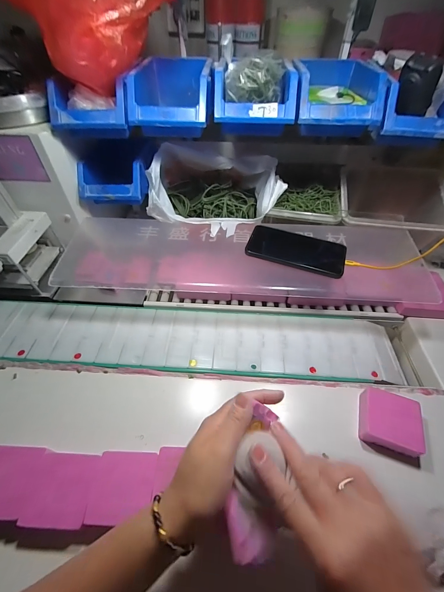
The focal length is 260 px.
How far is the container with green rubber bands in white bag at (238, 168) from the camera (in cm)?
54.3
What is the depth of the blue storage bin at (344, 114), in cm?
44.1
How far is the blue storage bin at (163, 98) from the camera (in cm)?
45.7
